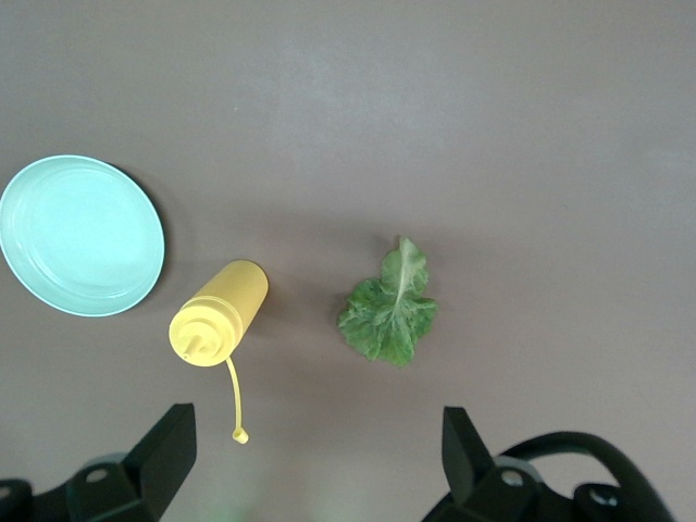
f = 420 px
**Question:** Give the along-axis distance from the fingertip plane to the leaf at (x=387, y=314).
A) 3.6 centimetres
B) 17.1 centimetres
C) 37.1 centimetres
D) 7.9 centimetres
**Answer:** C

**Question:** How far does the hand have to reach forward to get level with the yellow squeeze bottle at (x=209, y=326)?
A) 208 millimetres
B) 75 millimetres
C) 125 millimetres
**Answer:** A

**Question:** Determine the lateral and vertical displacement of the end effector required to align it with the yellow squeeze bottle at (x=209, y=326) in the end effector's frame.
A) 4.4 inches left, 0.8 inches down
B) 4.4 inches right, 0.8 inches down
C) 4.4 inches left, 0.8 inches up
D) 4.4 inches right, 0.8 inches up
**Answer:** A

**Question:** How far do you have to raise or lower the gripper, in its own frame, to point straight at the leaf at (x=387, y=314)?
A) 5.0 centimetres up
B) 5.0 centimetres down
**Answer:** B

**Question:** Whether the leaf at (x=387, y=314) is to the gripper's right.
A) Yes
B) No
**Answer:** A

